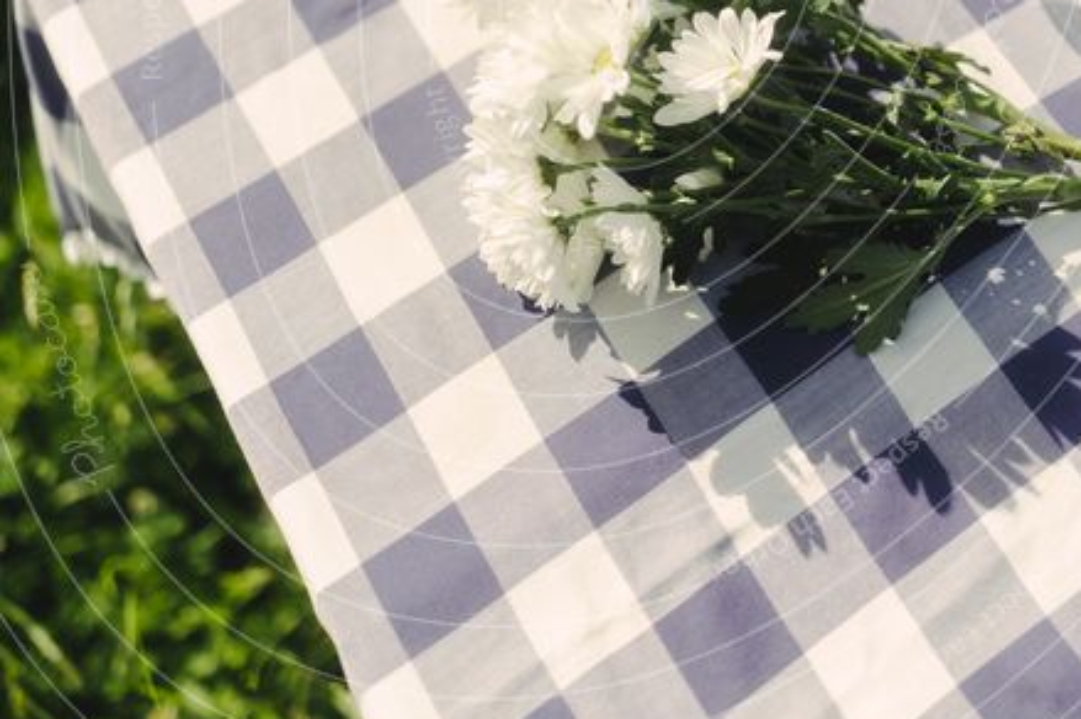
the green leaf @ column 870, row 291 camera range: 914 mm
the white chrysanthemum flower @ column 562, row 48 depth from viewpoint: 849 mm
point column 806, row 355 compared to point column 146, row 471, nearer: point column 806, row 355
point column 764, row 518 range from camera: 914 mm
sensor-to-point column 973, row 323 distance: 940 mm
